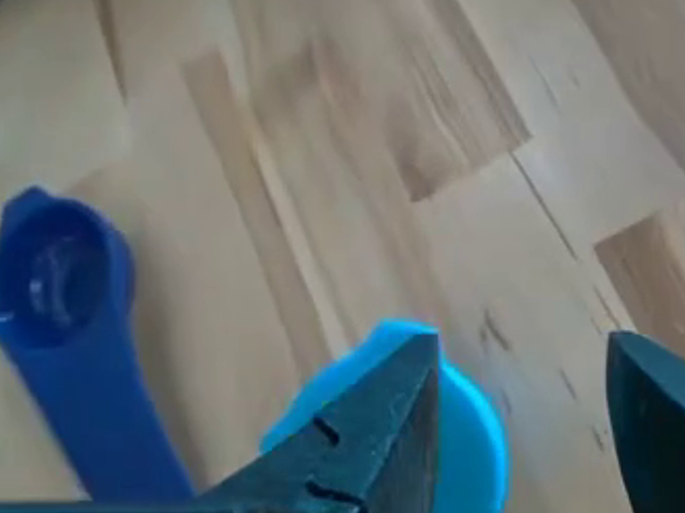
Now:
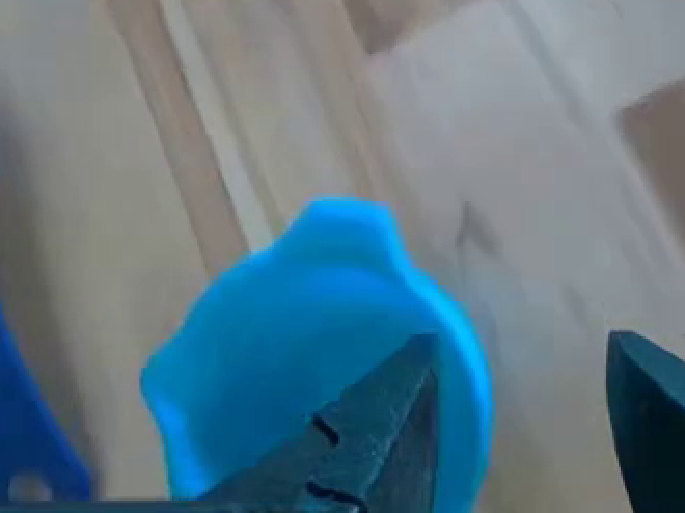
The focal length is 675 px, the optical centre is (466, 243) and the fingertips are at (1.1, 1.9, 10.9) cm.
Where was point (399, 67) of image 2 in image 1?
[437, 212]
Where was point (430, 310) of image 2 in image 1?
[465, 397]
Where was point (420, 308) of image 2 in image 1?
[457, 395]
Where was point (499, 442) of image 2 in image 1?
[517, 493]
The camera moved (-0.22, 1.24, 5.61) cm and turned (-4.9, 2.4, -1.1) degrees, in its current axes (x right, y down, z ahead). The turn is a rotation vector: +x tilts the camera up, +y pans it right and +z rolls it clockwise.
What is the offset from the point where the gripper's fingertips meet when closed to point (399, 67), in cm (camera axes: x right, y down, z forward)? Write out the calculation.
Same point in image 1: (437, 212)
Lens distortion: small
Corrected for the turn = (437, 212) rotated by (4.9, -2.4, 1.1) degrees = (409, 153)
Parallax in y = 153 - 67 = 86 px
Pixels from centre = 153 - 243 = -90 px
Depth = (focal length * move down - pixels from centre * move ahead) / parallax = (675 * 1.24 - (-90) * 5.61) / 86 = (837 - (-504.9)) / 86 = 1341.9 / 86 = 15.6 cm
Right of the camera = (x - centre x) * depth / focal length = (399 - 466) * 15.6 / 675 = -1.5 cm
Down from the camera = (y - centre y) * depth / focal length = (67 - 243) * 15.6 / 675 = -4.1 cm
From the fingertips = (right, down, depth) - fingertips = (-1.5, -4.1, 15.6) - (1.1, 1.9, 10.9) = (-2.6, -6.0, 4.7) cm
Would closing now pinch that exact spot? no
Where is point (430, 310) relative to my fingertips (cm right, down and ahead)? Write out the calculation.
Same point in image 1: (465, 397)
Lens distortion: small
Corrected for the turn = (465, 397) rotated by (4.9, -2.4, 1.1) degrees = (435, 337)
Parallax in y = 337 - 310 = 27 px
Pixels from centre = 337 - 243 = 94 px
Depth = (focal length * move down - pixels from centre * move ahead) / parallax = (675 * 1.24 - 94 * 5.61) / 27 = (837 - 527.34) / 27 = 309.66 / 27 = 11.5 cm
Right of the camera = (x - centre x) * depth / focal length = (430 - 466) * 11.5 / 675 = -0.6 cm
Down from the camera = (y - centre y) * depth / focal length = (310 - 243) * 11.5 / 675 = 1.1 cm
From the fingertips = (right, down, depth) - fingertips = (-0.6, 1.1, 11.5) - (1.1, 1.9, 10.9) = (-1.7, -0.8, 0.6) cm
Would closing now pinch that exact spot? maybe
